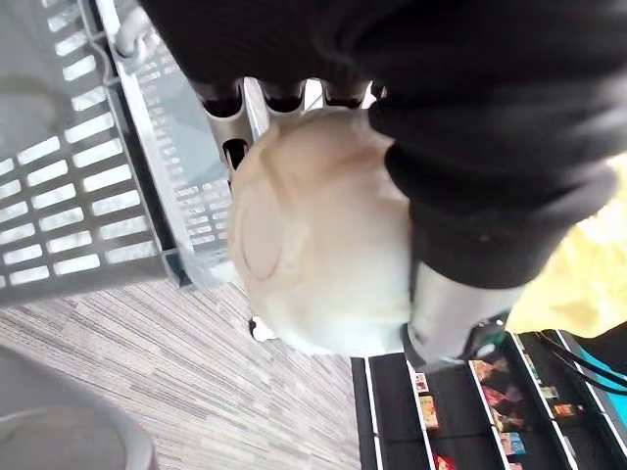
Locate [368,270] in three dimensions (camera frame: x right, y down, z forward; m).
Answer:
(0.014, 0.008, 0.085)

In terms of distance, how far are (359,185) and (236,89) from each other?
64mm

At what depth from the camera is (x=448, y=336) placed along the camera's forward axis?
0.082 metres

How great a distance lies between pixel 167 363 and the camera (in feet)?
3.103

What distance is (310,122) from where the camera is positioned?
9.5 cm

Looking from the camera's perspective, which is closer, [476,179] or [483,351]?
[476,179]

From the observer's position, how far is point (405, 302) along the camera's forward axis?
0.290 ft

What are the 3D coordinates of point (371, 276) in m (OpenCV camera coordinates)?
(0.015, 0.009, 0.086)

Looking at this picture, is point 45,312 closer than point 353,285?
No

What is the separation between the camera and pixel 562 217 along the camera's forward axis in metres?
0.053

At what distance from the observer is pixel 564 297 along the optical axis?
133mm

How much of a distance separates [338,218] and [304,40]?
0.142 ft

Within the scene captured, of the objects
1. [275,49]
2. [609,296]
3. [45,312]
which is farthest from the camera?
[45,312]

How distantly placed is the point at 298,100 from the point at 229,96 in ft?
0.085

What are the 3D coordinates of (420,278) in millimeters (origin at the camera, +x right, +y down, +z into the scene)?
(26, 9, 77)

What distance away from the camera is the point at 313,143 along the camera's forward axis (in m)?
0.091

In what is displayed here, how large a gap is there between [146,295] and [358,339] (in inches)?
39.59

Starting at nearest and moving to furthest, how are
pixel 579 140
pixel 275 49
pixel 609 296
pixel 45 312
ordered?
pixel 579 140 → pixel 275 49 → pixel 609 296 → pixel 45 312

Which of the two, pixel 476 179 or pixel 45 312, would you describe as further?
pixel 45 312

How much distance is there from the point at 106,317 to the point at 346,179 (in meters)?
0.992

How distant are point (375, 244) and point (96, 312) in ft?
3.239

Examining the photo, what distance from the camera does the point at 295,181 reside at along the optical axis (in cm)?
9.2

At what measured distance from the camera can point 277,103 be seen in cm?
11.5
